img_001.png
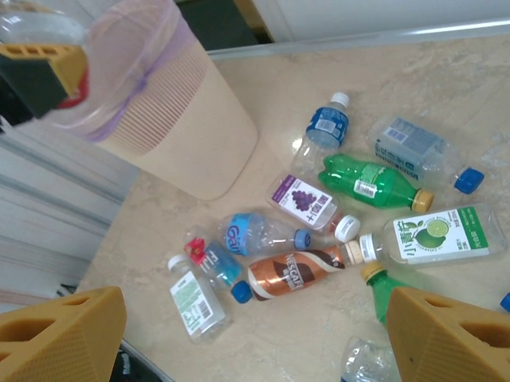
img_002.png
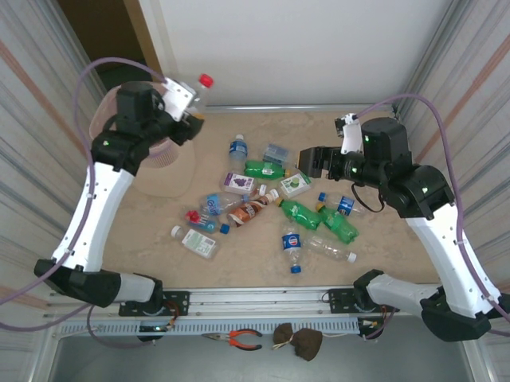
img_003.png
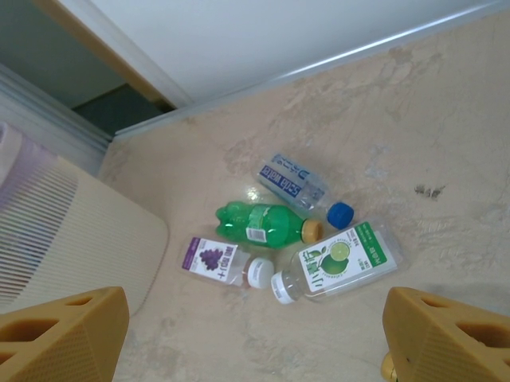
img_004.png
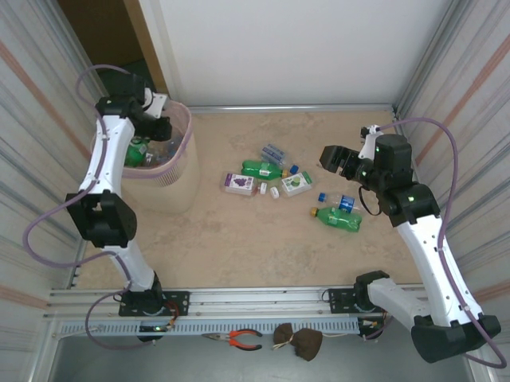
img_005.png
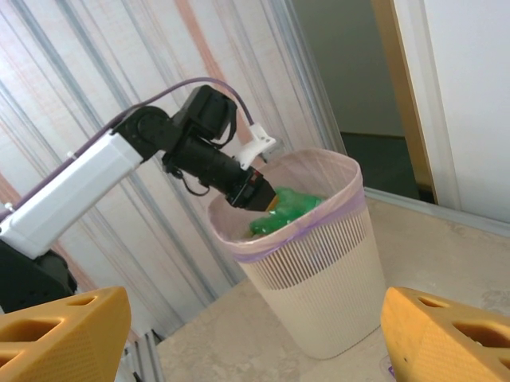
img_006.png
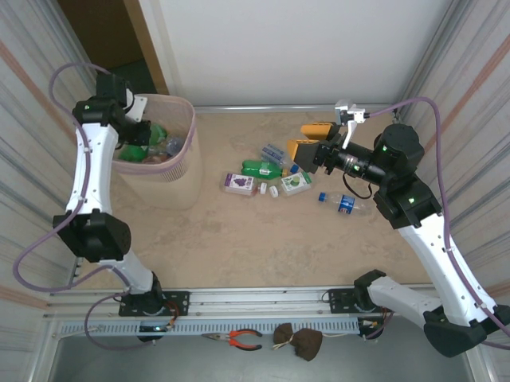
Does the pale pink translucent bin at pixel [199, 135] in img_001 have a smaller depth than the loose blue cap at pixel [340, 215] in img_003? no
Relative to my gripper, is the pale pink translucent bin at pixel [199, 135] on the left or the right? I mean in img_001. left
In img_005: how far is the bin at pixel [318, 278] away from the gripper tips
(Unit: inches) 15.2
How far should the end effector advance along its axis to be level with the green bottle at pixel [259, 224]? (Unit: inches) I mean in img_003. 11.3
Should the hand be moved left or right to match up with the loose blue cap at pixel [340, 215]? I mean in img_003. right
